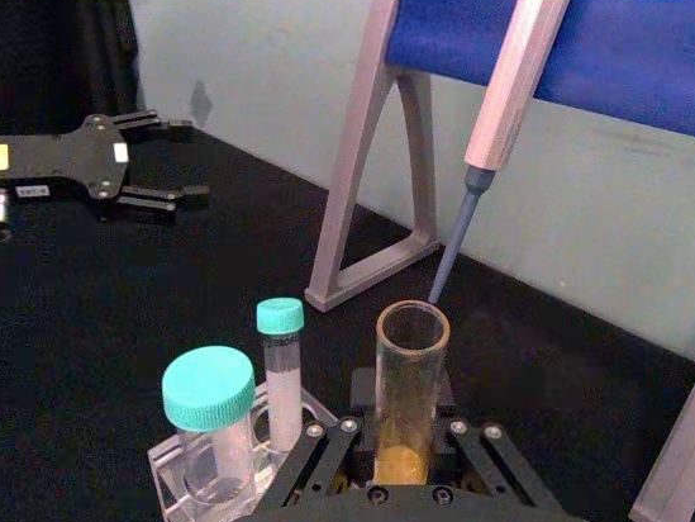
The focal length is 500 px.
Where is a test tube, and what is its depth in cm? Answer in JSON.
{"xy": [280, 314], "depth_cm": 22.6}
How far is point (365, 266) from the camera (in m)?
0.471
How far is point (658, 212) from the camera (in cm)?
38.5
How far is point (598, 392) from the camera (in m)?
0.364
